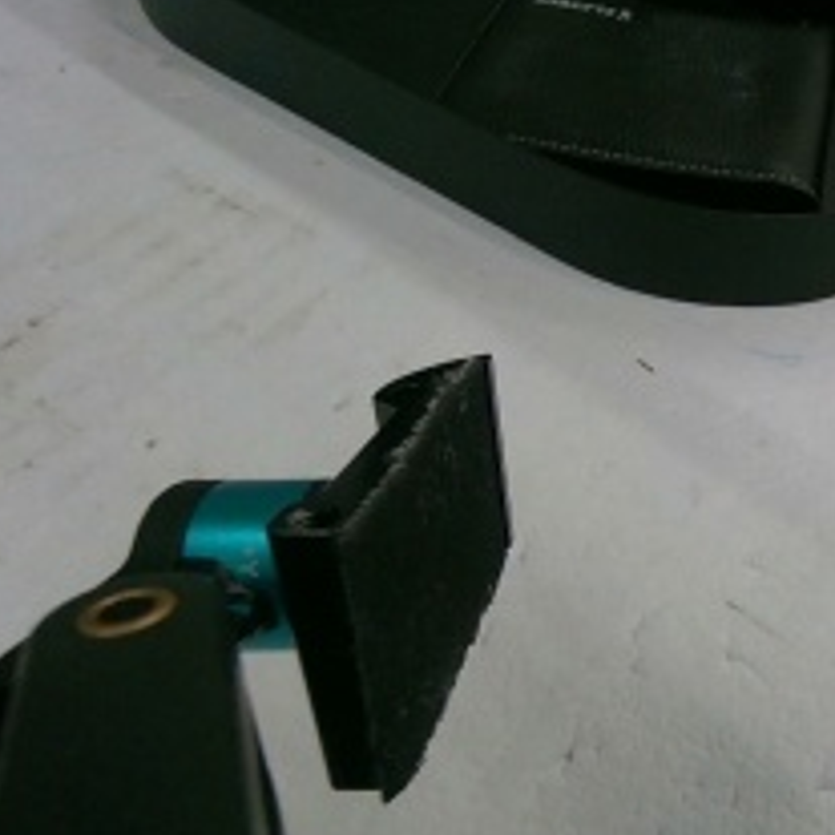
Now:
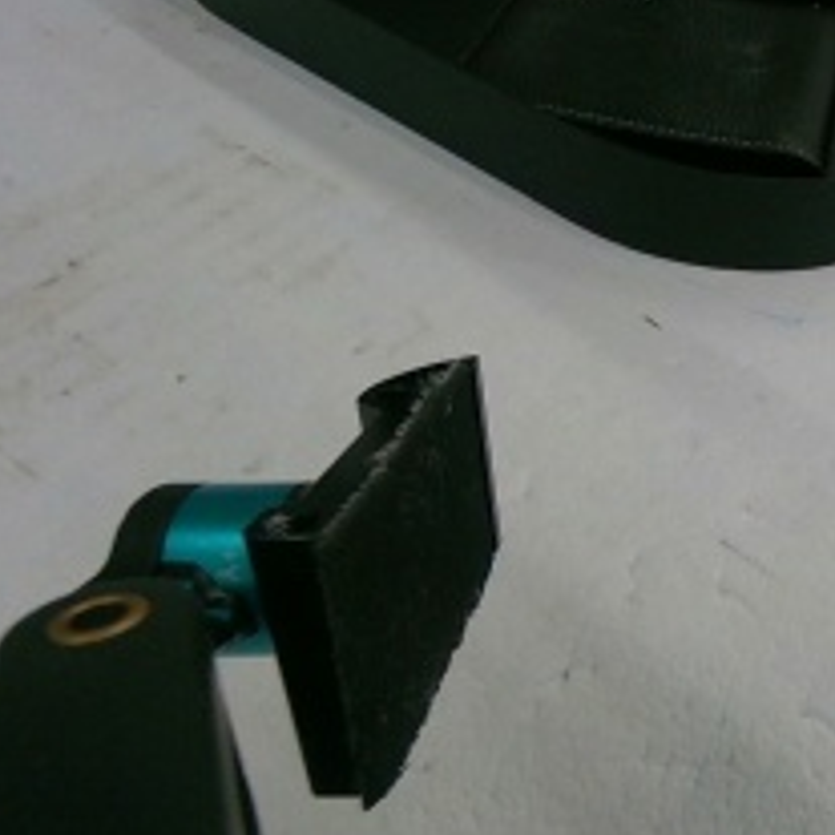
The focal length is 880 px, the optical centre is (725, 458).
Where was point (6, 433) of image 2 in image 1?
out of view
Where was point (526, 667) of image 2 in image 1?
[527, 749]
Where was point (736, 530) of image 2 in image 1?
[741, 589]
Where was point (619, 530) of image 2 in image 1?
[619, 594]
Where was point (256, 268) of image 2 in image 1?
[228, 320]
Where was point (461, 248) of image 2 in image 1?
[444, 291]
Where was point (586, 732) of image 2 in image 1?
[593, 818]
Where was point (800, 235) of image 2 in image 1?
[796, 270]
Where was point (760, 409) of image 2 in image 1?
[761, 456]
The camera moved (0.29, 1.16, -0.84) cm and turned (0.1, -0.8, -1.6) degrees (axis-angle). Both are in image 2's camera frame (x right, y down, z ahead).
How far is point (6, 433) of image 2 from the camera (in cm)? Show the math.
Same point in image 1: out of view, so can't triangulate
Depth ≈ 17.8 cm
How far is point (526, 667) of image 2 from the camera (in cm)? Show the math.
Same point in image 1: (527, 749)
Lens distortion: small
Corrected for the turn = (527, 749) rotated by (-0.1, 0.8, 1.6) degrees = (532, 744)
Parallax in y = 744 − 667 = 77 px
Pixels from centre = 744 − 458 = 286 px
Depth = (focal length × move down − pixels from centre × move ahead) / parallax = (880 × 1.16 − 286 × (-0.84)) / 77 = (1020.8 − (-240.24)) / 77 = 1261.04 / 77 = 16.4 cm
